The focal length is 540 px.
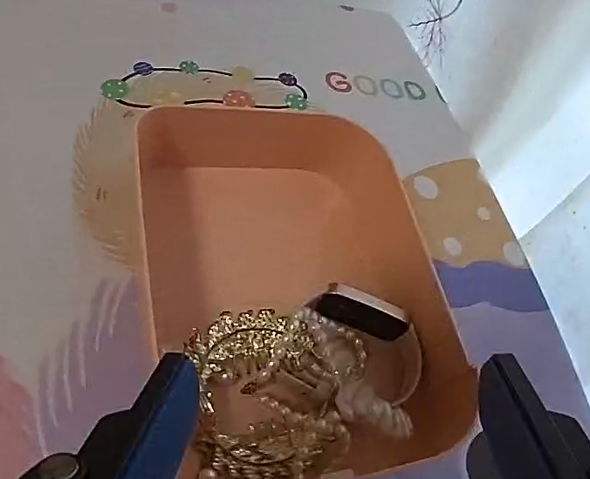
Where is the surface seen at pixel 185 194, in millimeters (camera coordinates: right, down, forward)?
(-56, -23, 272)

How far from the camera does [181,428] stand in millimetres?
99

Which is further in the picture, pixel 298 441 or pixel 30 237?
pixel 30 237

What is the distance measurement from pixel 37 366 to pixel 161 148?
12.0 centimetres

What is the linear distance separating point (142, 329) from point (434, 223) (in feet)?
0.604

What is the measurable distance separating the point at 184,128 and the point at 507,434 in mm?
210

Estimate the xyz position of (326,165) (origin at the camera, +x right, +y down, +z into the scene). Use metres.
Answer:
(0.018, -0.042, 0.300)

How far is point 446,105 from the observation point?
39.4 centimetres

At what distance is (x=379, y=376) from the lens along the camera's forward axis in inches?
9.72

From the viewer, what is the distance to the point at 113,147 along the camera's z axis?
0.275m

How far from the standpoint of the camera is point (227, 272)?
0.257 metres

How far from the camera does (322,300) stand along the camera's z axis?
24.1 cm

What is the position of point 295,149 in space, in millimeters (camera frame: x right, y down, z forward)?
(0, -49, 289)

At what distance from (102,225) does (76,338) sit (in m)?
0.060

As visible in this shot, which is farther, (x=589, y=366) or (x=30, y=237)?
(x=589, y=366)

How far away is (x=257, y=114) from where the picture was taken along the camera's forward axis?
0.260 m

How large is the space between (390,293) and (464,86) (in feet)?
0.628

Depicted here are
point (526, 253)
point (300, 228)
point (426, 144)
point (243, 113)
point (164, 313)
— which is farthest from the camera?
point (426, 144)

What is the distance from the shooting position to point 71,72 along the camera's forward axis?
0.961 ft

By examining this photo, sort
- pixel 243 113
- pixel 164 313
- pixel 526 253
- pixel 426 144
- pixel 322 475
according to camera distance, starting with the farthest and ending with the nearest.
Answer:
pixel 426 144
pixel 526 253
pixel 243 113
pixel 164 313
pixel 322 475

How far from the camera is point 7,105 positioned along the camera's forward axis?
26.7 cm

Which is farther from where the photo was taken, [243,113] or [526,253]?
[526,253]

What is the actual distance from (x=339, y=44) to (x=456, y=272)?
199mm
